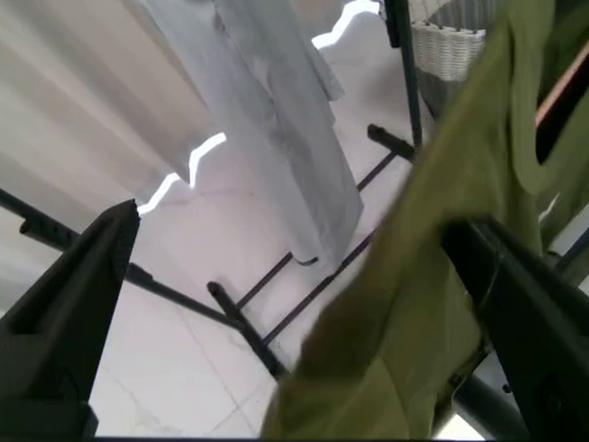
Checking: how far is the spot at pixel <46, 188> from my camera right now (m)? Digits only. 1.24
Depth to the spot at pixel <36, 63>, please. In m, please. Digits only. 1.01
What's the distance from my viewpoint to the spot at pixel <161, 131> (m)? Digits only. 1.38
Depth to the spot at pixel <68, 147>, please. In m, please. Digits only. 1.21
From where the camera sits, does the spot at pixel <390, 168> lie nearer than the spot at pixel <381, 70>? Yes
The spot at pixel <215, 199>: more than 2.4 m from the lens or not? No
